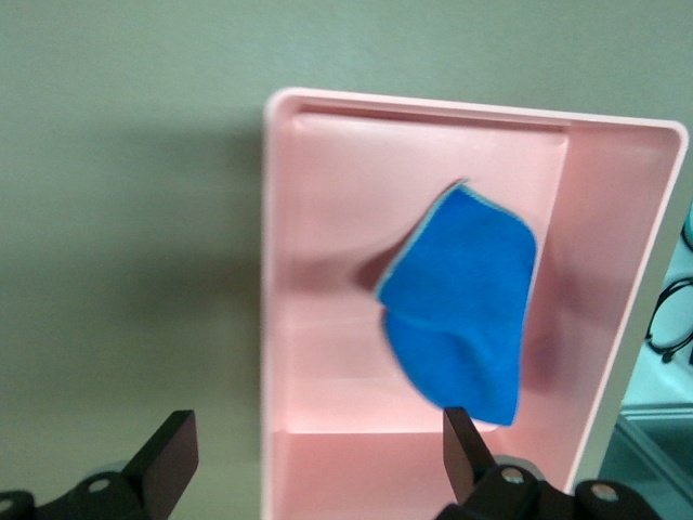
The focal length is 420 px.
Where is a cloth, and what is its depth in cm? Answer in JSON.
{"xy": [466, 309], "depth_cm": 30.6}
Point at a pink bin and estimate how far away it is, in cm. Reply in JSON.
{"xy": [326, 359], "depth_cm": 38.3}
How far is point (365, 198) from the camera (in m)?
0.336
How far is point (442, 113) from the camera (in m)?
0.266
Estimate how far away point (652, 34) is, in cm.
31.4
